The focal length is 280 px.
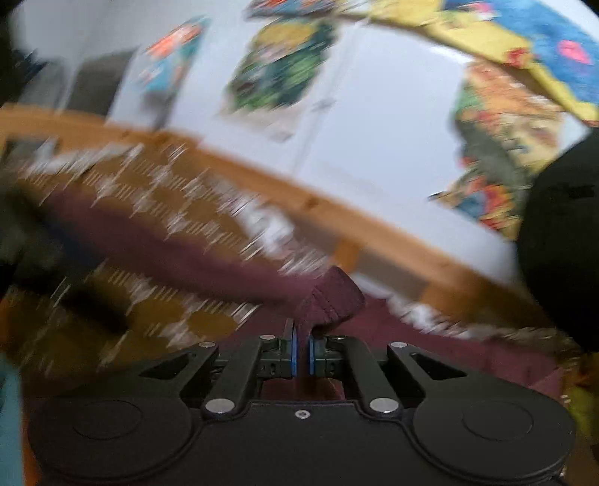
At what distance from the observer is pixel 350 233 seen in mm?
513

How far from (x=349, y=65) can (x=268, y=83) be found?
211mm

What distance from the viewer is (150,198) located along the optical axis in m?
0.409

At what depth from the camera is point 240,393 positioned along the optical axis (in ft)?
0.196

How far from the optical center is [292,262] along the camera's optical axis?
506 millimetres

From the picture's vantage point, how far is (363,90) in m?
0.528

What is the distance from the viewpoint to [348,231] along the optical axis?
1.689 ft

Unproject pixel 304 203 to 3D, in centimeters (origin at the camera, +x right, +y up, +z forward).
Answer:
(0.1, 10.4, 54.4)

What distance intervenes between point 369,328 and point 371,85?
50.5cm

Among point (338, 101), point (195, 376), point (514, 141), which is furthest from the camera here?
point (338, 101)

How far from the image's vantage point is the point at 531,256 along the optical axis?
9.46 inches

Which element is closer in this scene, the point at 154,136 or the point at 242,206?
the point at 242,206

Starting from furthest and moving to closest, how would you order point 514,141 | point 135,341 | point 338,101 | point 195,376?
1. point 338,101
2. point 514,141
3. point 135,341
4. point 195,376

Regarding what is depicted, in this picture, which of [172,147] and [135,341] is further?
[172,147]

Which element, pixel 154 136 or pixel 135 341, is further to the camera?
pixel 154 136

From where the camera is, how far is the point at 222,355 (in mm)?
88

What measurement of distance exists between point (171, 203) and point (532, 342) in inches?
24.66

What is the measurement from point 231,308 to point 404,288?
321 mm

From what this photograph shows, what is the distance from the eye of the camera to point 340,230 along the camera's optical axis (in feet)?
1.705

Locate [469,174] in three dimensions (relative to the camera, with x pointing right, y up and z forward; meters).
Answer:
(0.329, 0.165, 0.468)

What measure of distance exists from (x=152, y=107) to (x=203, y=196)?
2.110 feet

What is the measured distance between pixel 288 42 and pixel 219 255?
58.7 cm

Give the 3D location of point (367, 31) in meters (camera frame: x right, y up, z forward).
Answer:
(0.152, 0.539, 0.495)
